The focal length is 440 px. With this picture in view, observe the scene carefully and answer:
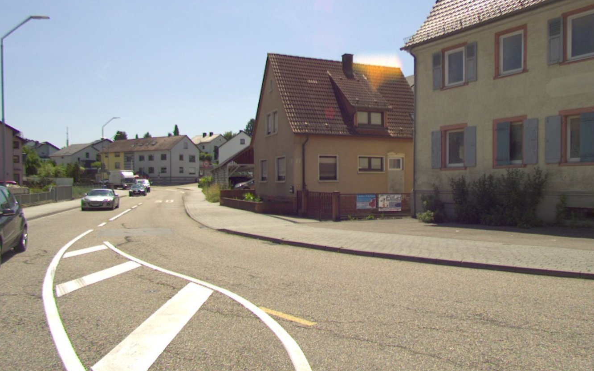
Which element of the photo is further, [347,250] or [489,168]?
[489,168]

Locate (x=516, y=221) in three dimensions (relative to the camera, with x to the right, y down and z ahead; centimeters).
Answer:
(719, 114, 1403)

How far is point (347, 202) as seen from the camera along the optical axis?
80.1ft

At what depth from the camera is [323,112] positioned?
24.9 m

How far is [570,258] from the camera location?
840 cm

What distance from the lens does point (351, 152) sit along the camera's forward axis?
24539 mm

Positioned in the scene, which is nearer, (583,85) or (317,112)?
(583,85)

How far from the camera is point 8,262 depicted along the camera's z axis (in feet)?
32.9

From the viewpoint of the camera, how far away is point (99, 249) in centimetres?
1188

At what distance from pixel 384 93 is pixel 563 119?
1505cm

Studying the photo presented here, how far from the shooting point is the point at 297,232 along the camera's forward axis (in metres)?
14.9

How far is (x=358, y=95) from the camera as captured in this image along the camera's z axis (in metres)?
26.0

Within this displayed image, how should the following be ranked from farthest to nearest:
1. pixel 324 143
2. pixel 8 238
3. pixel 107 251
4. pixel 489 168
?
pixel 324 143
pixel 489 168
pixel 107 251
pixel 8 238

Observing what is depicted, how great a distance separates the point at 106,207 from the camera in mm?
27773

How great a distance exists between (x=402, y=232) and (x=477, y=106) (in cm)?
584

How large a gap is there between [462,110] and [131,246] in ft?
41.1

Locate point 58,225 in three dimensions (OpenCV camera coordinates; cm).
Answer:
(-977, 159, 1909)

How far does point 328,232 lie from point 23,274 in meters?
8.69

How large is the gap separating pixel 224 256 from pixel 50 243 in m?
5.89

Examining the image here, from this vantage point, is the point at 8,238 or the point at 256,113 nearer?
the point at 8,238

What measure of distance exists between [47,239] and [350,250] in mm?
9532

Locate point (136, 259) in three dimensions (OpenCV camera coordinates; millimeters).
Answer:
(-3557, 1605, 10218)

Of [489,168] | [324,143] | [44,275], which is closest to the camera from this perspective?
[44,275]
